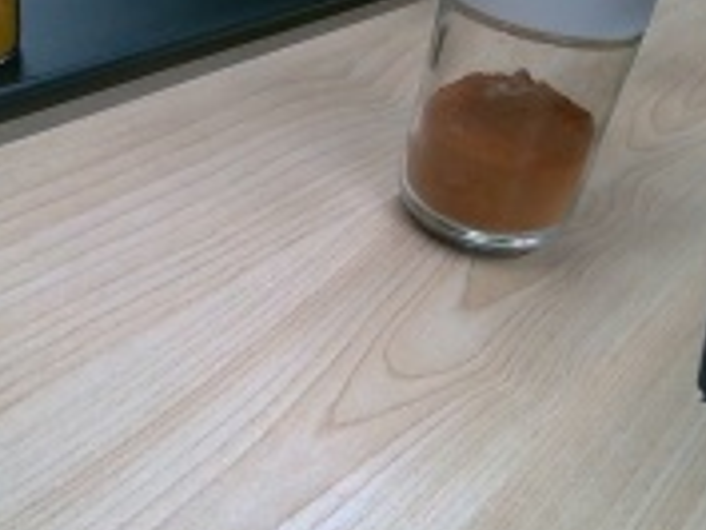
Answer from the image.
In camera coordinates, the spot at pixel (225, 304) has a depth of 27 cm.
The spot at pixel (412, 352) sits 27 cm from the camera.
In this image, the depth of the spot at pixel (464, 300) is roughly 30 cm.
In this photo, of the spot at pixel (384, 448) and the spot at pixel (440, 284), the one closer to the camera is the spot at pixel (384, 448).
